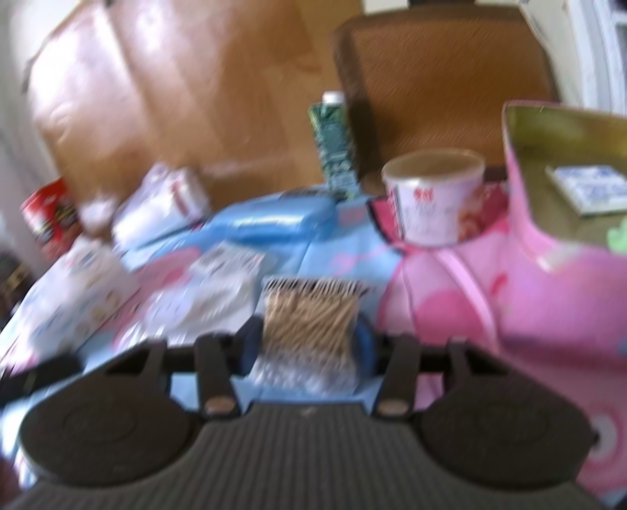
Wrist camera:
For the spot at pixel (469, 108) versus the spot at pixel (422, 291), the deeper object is the spot at pixel (469, 108).
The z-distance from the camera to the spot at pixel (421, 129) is 39.1 cm.
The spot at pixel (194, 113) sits 44.9 cm from the camera.
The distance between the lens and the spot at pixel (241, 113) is 44.4 cm.
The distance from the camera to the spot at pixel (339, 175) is 40.4 cm.
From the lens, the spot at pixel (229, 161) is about 49.5 cm away.
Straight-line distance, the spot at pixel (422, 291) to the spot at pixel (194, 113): 47.0 cm.
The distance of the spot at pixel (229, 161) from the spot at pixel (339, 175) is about 21.3 cm.
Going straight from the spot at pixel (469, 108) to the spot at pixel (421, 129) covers 8.9 cm.
